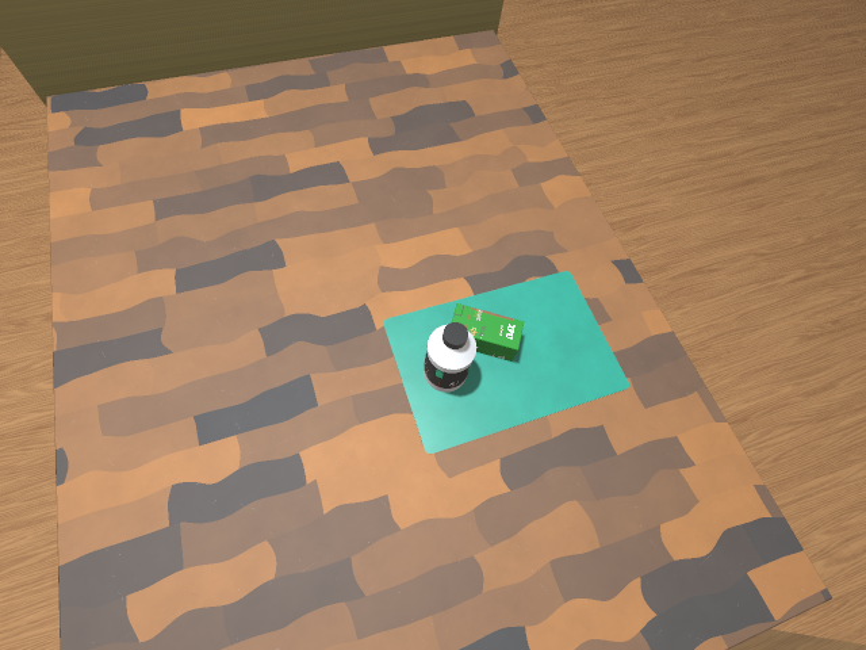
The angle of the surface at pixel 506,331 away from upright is 90 degrees.
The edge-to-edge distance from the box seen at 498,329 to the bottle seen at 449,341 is 0.4 inches.
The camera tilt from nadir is 26 degrees.
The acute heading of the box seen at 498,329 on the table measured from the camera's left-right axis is 15 degrees.
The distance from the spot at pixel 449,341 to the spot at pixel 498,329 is 5.0 inches.
